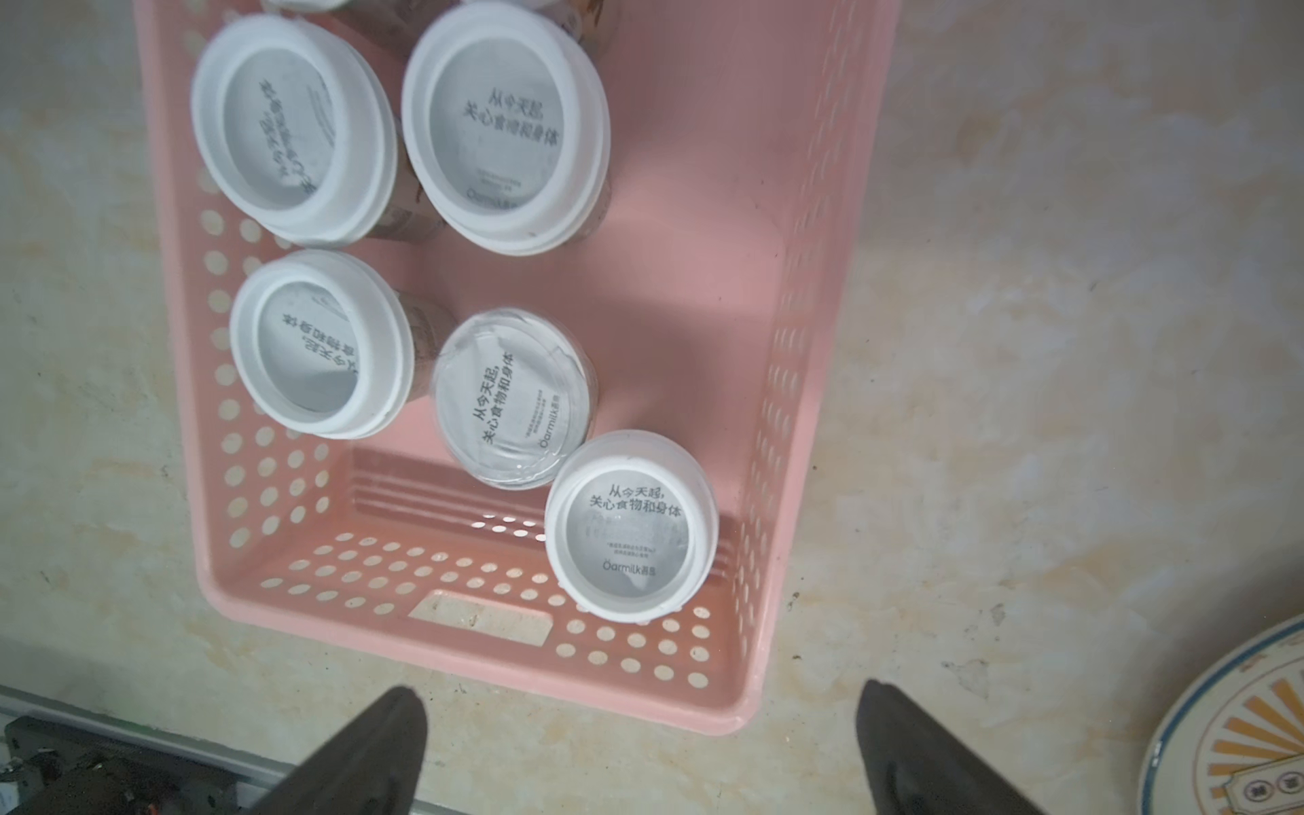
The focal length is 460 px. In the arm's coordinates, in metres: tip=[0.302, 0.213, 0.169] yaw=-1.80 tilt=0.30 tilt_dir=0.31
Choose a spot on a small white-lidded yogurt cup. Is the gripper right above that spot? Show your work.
Small white-lidded yogurt cup: at (631, 516)
Going straight down, the gripper lands at: (680, 527)
Gap right in the image: about -0.019 m
Gap up in the image: about 0.003 m
Image right, in the arm's axes = (cos(yaw), sin(yaw)) = (cos(-1.80), sin(-1.80)) = (-0.227, -0.974)
Image up, in the arm's axes = (-sin(yaw), cos(yaw)) = (0.974, -0.227)
Move = gap right * image right + gap up * image up = -0.019 * (-0.227, -0.974) + 0.003 * (0.974, -0.227) = (0.007, 0.018) m
New position = tip + move = (0.302, 0.213) + (0.007, 0.018) = (0.309, 0.231) m
Length of the move = sqrt(0.007^2 + 0.018^2) = 0.019 m
Lined up (within 0.02 m)? 0.019 < 0.02, so yes
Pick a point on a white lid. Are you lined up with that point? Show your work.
White lid: at (500, 77)
Going straight down, the gripper lands at: (680, 527)
Gap right in the image: about -0.061 m
Gap up in the image: about 0.144 m
Image right, in the arm's axes = (cos(yaw), sin(yaw)) = (cos(-1.80), sin(-1.80)) = (-0.227, -0.974)
Image up, in the arm's axes = (-sin(yaw), cos(yaw)) = (0.974, -0.227)
Move = gap right * image right + gap up * image up = -0.061 * (-0.227, -0.974) + 0.144 * (0.974, -0.227) = (0.154, 0.027) m
New position = tip + move = (0.302, 0.213) + (0.154, 0.027) = (0.456, 0.240) m
Length of the move = sqrt(0.154^2 + 0.027^2) = 0.156 m
Lined up (within 0.02 m)? 0.156 >= 0.02, so no
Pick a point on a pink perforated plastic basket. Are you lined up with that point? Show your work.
Pink perforated plastic basket: at (695, 298)
Going straight down, the gripper lands at: (680, 527)
Gap right in the image: about -0.001 m
Gap up in the image: about 0.083 m
Image right, in the arm's axes = (cos(yaw), sin(yaw)) = (cos(-1.80), sin(-1.80)) = (-0.227, -0.974)
Image up, in the arm's axes = (-sin(yaw), cos(yaw)) = (0.974, -0.227)
Move = gap right * image right + gap up * image up = -0.001 * (-0.227, -0.974) + 0.083 * (0.974, -0.227) = (0.081, -0.018) m
New position = tip + move = (0.302, 0.213) + (0.081, -0.018) = (0.383, 0.195) m
Length of the move = sqrt(0.081^2 + (-0.018)^2) = 0.083 m
Lined up (within 0.02 m)? 0.083 >= 0.02, so no
